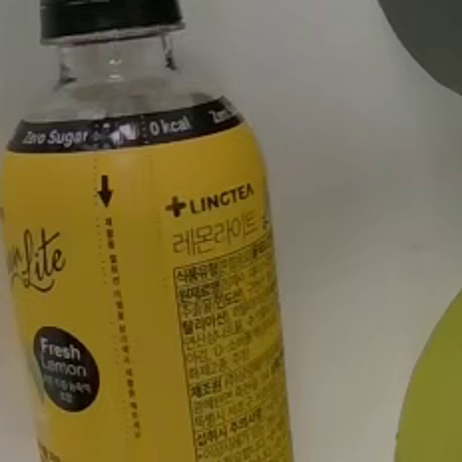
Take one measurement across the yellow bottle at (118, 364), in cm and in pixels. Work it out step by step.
Actual size ~ 5.7 cm
Edges: (32, 377), (280, 342)
Size in pixels = sqrt((280 - 32)**2 + (377 - 342)**2) = 250 px
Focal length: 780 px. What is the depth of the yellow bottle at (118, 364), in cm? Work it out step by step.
Distance = focal length * actual size / size in pixels = 780 * 5.7 / 250 = 17.8 cm
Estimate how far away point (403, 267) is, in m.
0.278
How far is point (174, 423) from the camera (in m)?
0.166
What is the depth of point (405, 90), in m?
0.266
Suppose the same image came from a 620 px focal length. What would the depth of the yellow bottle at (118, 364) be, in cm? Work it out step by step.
Distance = focal length * actual size / size in pixels = 620 * 5.7 / 250 = 14.1 cm
